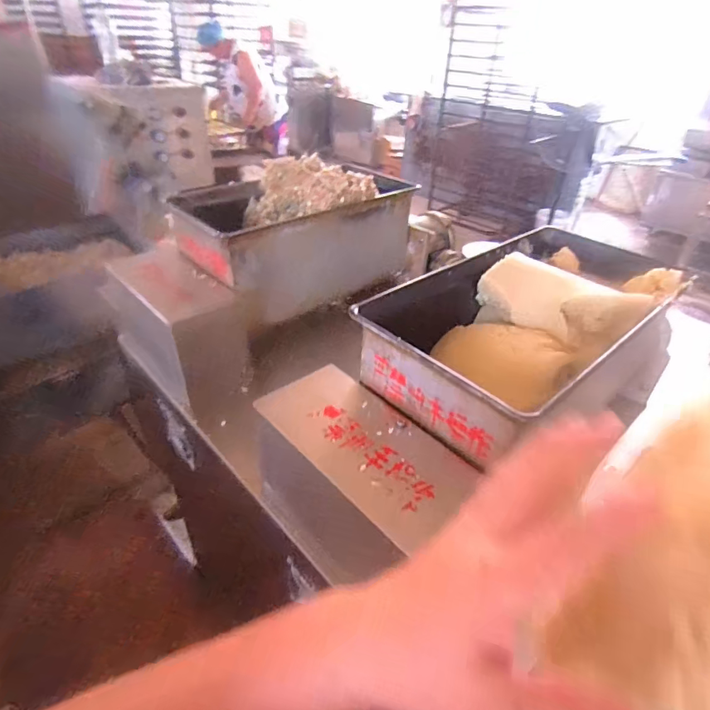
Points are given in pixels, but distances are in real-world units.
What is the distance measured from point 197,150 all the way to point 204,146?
0.147ft

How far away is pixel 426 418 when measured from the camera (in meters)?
0.50

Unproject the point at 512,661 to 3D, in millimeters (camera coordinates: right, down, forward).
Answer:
(65, 126, 184)

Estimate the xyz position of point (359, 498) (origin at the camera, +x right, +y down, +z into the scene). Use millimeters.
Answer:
(5, 138, 431)

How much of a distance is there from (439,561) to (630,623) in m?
0.09

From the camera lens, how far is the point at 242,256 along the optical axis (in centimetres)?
75.5

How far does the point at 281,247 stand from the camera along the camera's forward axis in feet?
2.65

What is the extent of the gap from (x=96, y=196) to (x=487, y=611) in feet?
6.86

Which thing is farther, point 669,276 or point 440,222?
point 440,222

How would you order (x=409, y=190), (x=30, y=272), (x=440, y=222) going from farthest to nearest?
1. (x=30, y=272)
2. (x=440, y=222)
3. (x=409, y=190)

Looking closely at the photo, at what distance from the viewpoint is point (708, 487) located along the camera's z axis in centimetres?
20.1

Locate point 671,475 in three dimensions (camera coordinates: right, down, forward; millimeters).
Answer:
(147, 56, 209)

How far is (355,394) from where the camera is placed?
1.808 ft

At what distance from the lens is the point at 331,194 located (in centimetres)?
83.5

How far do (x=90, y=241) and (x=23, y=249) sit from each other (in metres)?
0.22

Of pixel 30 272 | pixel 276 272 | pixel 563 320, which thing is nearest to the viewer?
pixel 563 320

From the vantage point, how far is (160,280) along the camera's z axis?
833 millimetres

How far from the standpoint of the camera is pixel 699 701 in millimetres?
182

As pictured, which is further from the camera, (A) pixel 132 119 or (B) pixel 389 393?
(A) pixel 132 119

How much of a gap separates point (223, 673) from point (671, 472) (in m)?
0.25

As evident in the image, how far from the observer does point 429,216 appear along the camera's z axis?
117.1 cm

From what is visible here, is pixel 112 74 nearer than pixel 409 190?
No

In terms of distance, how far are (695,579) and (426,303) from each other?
19.15 inches
